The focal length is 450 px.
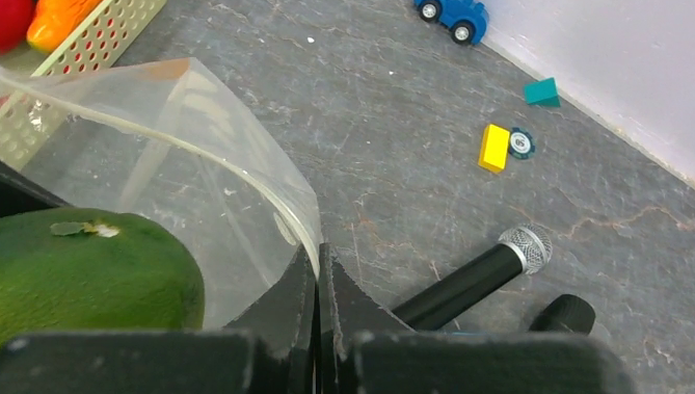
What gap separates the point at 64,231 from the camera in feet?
0.36

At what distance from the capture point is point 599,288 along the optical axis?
494mm

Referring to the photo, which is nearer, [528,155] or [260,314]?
[260,314]

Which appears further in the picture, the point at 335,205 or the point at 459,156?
the point at 459,156

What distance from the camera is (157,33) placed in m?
0.45

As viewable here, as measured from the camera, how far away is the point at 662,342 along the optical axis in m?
0.49

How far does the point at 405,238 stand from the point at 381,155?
0.09 meters

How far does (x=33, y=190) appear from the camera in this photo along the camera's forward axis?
0.13 metres

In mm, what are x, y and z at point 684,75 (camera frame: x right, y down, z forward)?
(371, -134, 513)

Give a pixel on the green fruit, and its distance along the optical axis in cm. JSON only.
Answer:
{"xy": [42, 282], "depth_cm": 9.3}

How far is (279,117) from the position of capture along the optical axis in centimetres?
45.7

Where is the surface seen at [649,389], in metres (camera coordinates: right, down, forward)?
(0.307, 0.196, 0.469)

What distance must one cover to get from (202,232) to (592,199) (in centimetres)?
43.8

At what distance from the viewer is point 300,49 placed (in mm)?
493

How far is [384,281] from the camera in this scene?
0.43m

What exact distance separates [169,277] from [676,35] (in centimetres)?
57.1

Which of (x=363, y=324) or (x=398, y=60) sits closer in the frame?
(x=363, y=324)

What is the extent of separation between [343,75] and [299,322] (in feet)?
1.45

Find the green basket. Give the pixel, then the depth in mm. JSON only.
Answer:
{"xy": [108, 22], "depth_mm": 381}

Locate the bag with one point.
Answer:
(165, 157)
